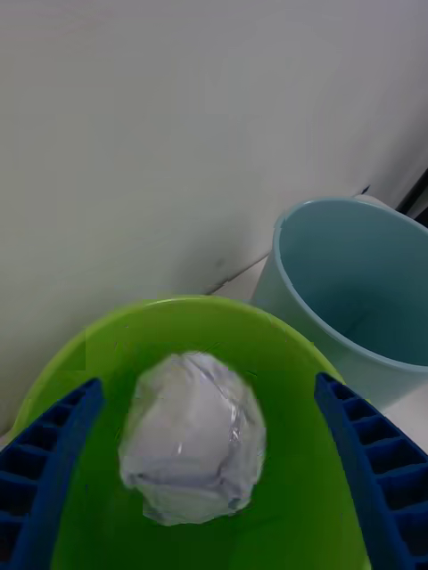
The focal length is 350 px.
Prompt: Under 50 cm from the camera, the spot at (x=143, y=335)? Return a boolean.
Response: true

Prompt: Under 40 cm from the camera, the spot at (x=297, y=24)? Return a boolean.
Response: true

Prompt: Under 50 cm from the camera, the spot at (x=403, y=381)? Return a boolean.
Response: true

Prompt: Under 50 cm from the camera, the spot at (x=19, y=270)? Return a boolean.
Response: true

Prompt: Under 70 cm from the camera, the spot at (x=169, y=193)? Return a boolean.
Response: true

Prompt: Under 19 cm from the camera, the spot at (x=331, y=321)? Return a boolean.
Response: false

